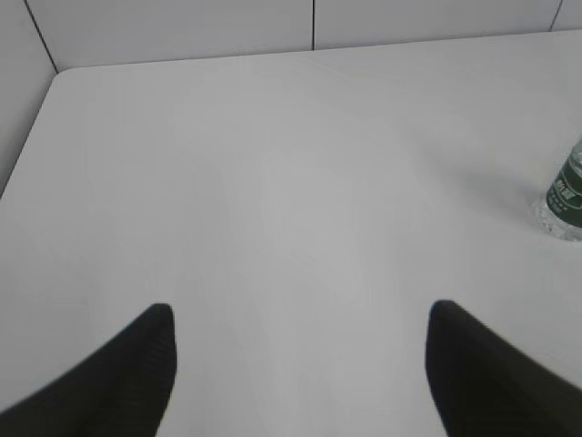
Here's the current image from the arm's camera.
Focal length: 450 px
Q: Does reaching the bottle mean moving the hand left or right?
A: Right
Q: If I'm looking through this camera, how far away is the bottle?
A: 43.1 cm
